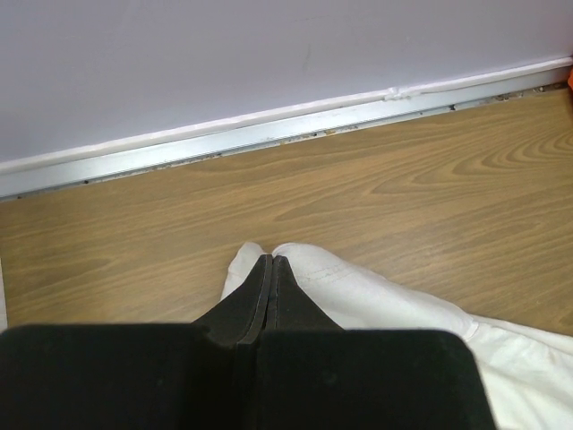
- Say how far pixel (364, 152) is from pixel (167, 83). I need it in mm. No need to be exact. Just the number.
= 191
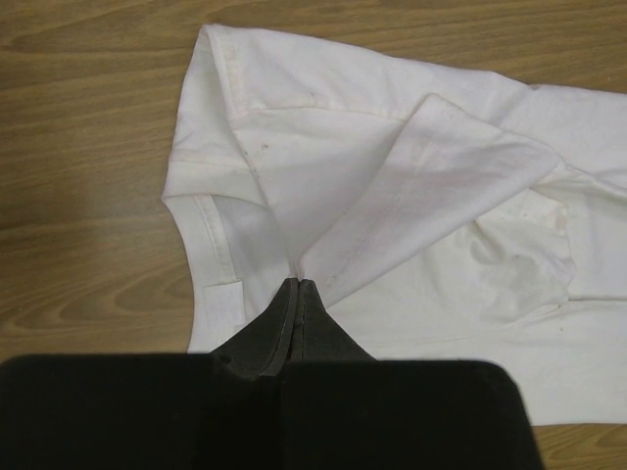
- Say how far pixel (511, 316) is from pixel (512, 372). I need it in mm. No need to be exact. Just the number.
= 49
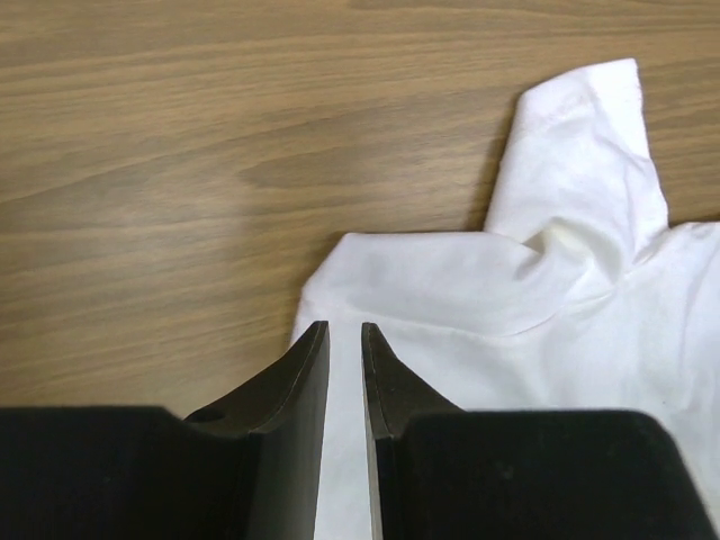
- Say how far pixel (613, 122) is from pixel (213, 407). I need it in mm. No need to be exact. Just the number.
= 239
